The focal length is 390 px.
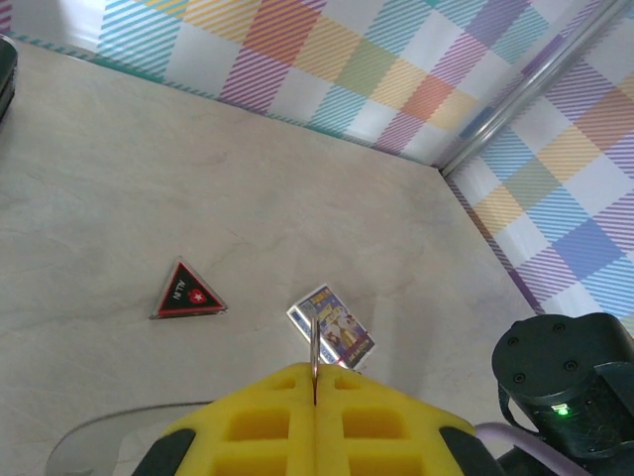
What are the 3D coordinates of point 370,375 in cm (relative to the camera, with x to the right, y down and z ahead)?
(6.3, 14.4, 41.0)

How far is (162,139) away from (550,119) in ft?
2.543

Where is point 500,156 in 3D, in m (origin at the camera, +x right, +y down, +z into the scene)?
(0.436, -0.191, 0.890)

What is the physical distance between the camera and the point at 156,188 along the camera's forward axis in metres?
0.409

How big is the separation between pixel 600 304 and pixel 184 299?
0.747 metres

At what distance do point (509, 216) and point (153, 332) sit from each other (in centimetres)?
80.4

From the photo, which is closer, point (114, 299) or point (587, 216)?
point (114, 299)

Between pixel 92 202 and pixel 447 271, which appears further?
pixel 447 271

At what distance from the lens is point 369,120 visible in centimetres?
76.7

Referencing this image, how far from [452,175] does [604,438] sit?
84.3 cm

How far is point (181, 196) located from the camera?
0.422 meters

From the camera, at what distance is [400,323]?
1.609ft

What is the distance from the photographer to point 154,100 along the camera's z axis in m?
0.500

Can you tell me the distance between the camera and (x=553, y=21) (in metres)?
0.728

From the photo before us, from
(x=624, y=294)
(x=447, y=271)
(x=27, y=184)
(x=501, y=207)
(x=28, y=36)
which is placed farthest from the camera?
(x=501, y=207)

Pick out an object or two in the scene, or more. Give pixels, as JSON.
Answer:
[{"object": "keyring", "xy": [314, 346]}]

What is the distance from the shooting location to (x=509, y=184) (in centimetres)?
87.0

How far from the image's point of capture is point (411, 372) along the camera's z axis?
0.447 meters
